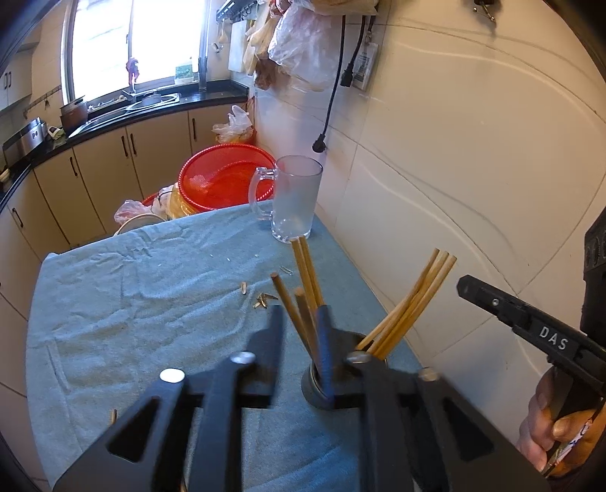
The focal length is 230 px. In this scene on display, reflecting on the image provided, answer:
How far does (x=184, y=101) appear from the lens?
0.97 m

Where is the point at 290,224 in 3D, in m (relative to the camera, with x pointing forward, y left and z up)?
(0.427, 0.019, 0.051)

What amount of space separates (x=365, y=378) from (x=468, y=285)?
13.1 cm

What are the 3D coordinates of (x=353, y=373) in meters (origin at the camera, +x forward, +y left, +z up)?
(0.077, -0.020, -0.046)

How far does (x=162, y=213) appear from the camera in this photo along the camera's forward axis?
71.9 centimetres

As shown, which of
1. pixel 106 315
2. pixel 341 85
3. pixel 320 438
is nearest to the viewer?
pixel 320 438

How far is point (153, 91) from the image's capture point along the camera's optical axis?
3.597 feet

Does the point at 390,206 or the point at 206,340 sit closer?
the point at 206,340

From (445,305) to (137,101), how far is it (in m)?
1.90

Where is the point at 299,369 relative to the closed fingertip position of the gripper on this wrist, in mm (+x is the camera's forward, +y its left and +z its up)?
(161, 2, -126)

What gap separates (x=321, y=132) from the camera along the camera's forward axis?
59.2 centimetres

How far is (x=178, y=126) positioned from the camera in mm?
1018

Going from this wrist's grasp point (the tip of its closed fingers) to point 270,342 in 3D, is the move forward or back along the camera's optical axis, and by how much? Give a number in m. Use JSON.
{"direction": "back", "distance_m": 0.038}

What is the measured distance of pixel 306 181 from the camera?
1.173 ft

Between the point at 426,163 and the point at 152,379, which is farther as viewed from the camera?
the point at 426,163

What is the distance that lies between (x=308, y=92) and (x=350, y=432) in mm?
806

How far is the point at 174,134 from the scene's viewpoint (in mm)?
1034

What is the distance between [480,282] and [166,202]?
859 millimetres

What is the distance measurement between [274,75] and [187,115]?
0.58 m

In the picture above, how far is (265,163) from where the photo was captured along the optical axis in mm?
783

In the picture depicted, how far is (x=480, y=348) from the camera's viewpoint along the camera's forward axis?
30.5 centimetres

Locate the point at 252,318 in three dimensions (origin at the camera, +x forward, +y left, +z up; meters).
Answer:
(0.333, 0.072, -0.100)

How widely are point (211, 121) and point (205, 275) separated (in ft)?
3.65

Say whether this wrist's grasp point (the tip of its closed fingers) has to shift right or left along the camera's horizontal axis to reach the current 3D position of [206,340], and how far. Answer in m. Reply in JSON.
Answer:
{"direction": "left", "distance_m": 0.135}

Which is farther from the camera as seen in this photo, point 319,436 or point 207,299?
point 207,299

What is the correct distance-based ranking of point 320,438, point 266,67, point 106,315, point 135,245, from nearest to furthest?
1. point 320,438
2. point 106,315
3. point 135,245
4. point 266,67

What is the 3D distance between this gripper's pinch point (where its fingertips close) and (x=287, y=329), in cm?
21.7
